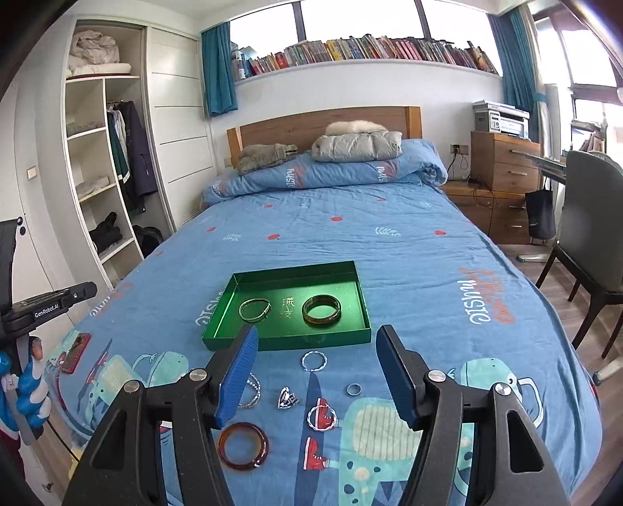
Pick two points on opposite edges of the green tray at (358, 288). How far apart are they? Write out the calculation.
True size ~ 31.2 cm
Edges: (210, 317), (364, 301)
Size in pixels = sqrt((364 - 210)**2 + (317 - 301)**2) = 155 px
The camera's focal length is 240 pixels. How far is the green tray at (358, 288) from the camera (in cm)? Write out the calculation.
Distance = focal length * true size / size in pixels = 240 * 31.2 / 155 = 48.3 cm
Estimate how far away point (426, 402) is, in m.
0.066
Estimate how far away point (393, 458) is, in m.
0.214
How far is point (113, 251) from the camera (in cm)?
102.9
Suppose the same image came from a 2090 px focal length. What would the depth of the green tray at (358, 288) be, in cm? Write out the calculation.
Distance = focal length * true size / size in pixels = 2090 * 31.2 / 155 = 420.7 cm
